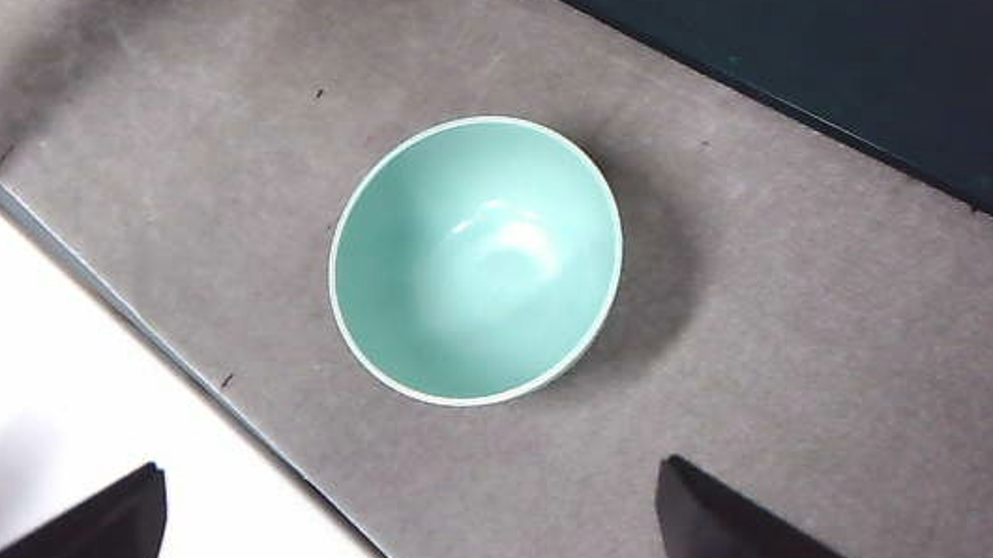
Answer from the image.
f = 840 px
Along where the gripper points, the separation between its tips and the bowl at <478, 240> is 10.5 inches.
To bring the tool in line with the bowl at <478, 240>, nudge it right.
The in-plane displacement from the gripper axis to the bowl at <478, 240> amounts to 1.2 inches to the right and 2.0 inches down.
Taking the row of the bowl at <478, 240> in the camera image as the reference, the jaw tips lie below it.
